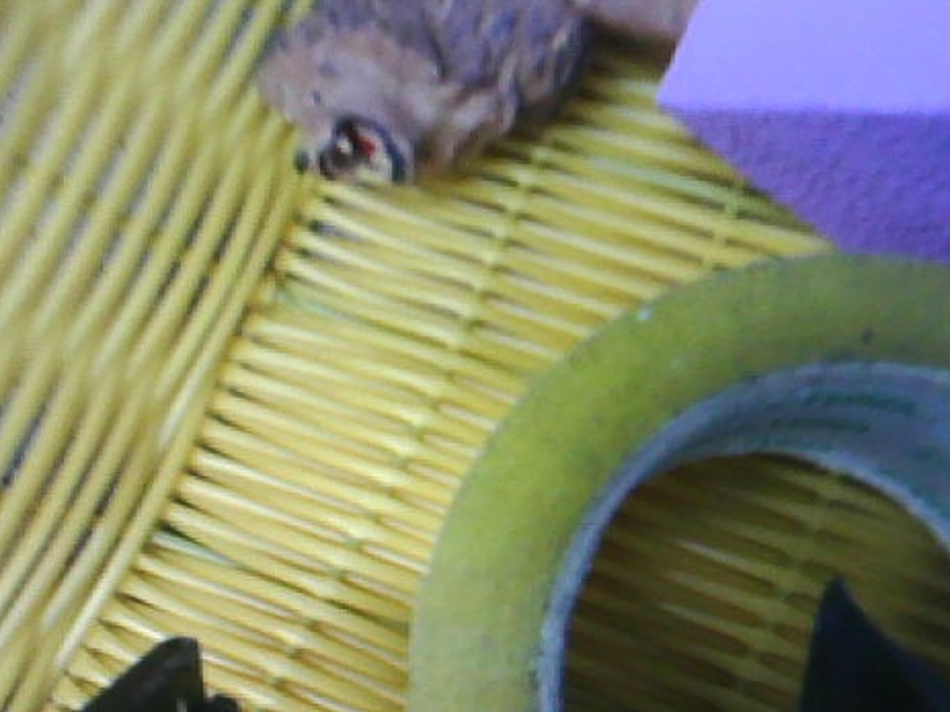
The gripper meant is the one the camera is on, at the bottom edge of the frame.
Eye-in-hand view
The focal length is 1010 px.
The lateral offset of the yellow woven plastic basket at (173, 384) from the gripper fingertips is 6cm left.
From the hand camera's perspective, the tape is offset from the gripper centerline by 3cm up.
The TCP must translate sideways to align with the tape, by 5cm right.
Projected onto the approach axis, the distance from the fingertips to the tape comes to 2cm.
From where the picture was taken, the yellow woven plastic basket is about 17cm away.
